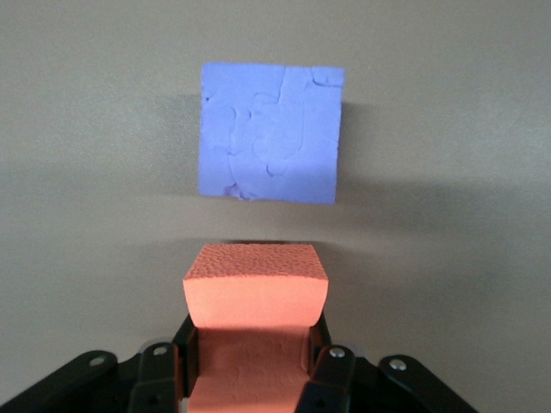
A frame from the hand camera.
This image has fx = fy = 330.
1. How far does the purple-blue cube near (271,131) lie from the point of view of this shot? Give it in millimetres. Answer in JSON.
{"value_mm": 146}
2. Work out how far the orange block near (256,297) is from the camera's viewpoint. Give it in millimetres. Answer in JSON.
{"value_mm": 140}
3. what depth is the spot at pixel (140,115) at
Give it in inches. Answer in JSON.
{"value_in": 8.1}
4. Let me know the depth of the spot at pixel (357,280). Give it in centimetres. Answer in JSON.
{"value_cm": 21.4}
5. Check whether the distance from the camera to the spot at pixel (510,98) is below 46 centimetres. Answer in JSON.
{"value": true}
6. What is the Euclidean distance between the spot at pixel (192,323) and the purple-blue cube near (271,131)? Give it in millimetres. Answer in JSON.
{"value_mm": 88}
